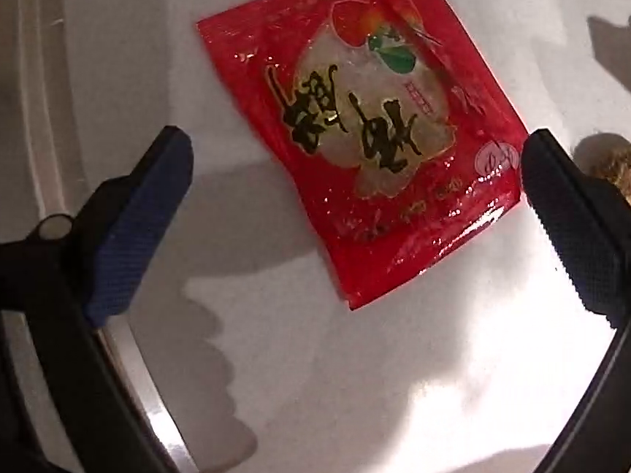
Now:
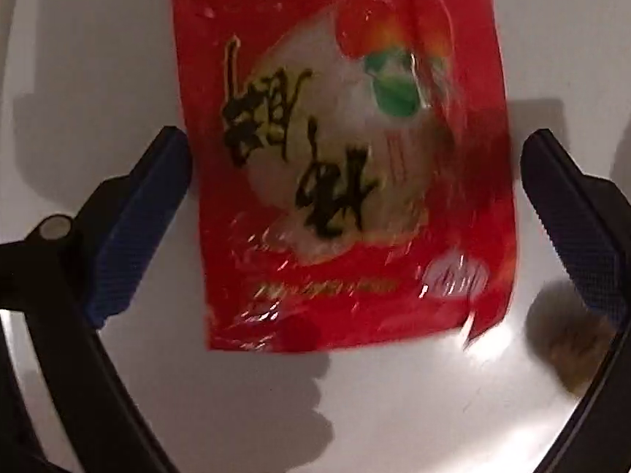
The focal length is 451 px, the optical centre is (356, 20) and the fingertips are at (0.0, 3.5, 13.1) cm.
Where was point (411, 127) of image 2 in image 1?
[417, 73]
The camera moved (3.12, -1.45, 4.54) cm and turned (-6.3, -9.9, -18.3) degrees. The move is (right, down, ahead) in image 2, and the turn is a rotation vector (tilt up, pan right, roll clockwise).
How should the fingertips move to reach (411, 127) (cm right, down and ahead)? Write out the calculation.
Same point in image 1: (417, 73)
Lens distortion: small
Corrected for the turn = (417, 73) rotated by (6.3, 9.9, 18.3) degrees = (484, 54)
Shift in x = 484 - 411 = 73 px
Pixels from centre = 484 - 356 = 128 px
Depth = (focal length · move right - pixels from centre · move ahead) / shift = (451 · 3.12 - 128 · 4.54) / 73 = (1407.12 - 581.12) / 73 = 826 / 73 = 11.3 cm
Right of the camera = (x - centre x) · depth / focal length = (411 - 356) · 11.3 / 451 = 1.4 cm
Down from the camera = (y - centre y) · depth / focal length = (127 - 20) · 11.3 / 451 = 2.7 cm
From the fingertips = (right, down, depth) - fingertips = (1.4, 2.7, 11.3) - (0.0, 3.5, 13.1) = (1.4, -0.8, -1.8) cm
Is that point where the fingertips would close? maybe
